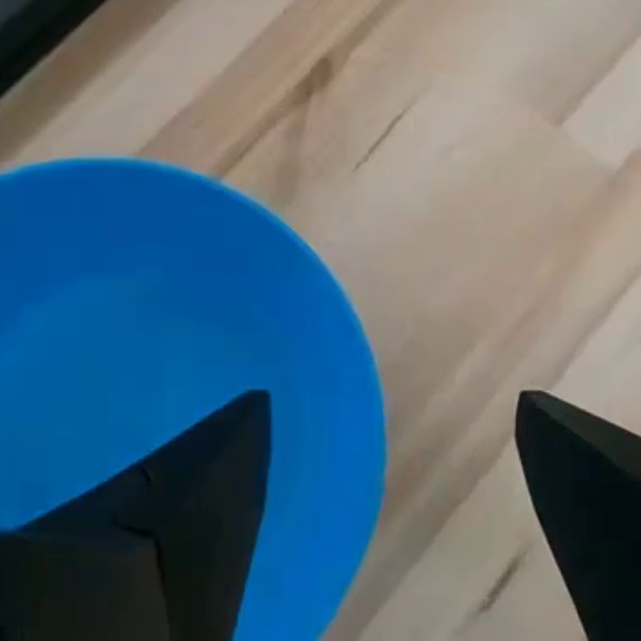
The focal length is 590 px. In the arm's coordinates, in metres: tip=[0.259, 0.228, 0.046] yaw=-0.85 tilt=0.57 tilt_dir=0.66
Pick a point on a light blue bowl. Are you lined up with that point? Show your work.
Light blue bowl: pixel (95, 295)
Where the gripper would land: (389, 425)
Offset right in the picture ≈ -0.080 m
Offset up in the picture ≈ 0.038 m
Picture right, in the arm's axes = (cos(yaw), sin(yaw)) = (cos(-0.85), sin(-0.85)) = (0.660, -0.751)
Picture up, in the arm's axes = (-sin(yaw), cos(yaw)) = (0.751, 0.660)
Move = offset right × picture right + offset up × picture up = -0.080 × (0.660, -0.751) + 0.038 × (0.751, 0.660) = (-0.024, 0.085) m
Goal = tip + move = (0.259, 0.228) + (-0.024, 0.085) = (0.235, 0.313) m
Distance to move = √((-0.024)² + 0.085²) = 0.088 m
Lined up (within 0.02 m)? 0.088 ≥ 0.02, so no
